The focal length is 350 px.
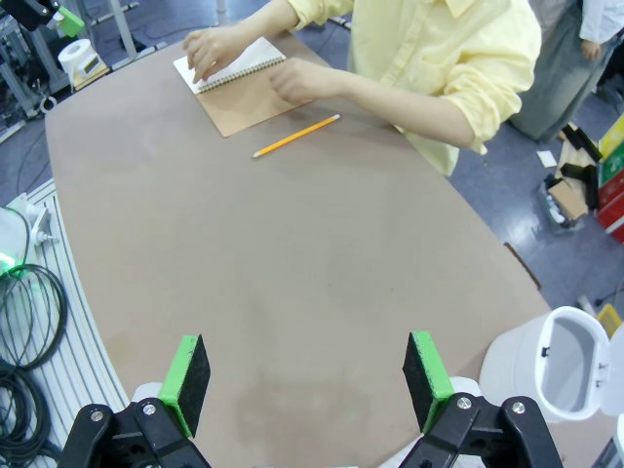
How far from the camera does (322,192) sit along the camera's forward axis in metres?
0.545

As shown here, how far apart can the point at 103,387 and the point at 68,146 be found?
462 mm

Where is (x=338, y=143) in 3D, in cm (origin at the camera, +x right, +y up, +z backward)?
(4.6, 16.8, -59.0)

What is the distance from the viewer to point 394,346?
0.451m

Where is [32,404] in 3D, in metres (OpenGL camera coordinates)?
(-0.540, -0.313, -0.478)

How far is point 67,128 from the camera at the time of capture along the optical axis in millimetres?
588

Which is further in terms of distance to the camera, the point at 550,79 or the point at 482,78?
the point at 550,79

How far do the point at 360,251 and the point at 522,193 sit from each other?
1.669 m

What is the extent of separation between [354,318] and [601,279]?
1925 mm

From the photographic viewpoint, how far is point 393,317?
46.8 centimetres

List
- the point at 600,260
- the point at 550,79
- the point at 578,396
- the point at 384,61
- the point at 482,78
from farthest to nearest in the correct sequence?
the point at 600,260 > the point at 550,79 > the point at 384,61 > the point at 482,78 > the point at 578,396

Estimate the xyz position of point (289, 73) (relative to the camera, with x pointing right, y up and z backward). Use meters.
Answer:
(-0.037, 0.273, -0.531)

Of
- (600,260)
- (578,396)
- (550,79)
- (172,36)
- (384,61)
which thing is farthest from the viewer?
(172,36)

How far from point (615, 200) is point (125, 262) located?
2.306 meters

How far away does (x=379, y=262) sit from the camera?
0.502 metres

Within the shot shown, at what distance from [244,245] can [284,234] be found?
6.0cm

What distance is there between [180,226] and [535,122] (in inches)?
83.53

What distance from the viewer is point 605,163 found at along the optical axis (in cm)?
178.4

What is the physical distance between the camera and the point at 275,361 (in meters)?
0.435

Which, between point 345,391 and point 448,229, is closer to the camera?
point 345,391

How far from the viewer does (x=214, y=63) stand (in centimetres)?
57.9

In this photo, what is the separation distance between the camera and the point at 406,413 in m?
0.413

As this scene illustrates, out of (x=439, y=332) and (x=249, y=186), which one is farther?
(x=249, y=186)
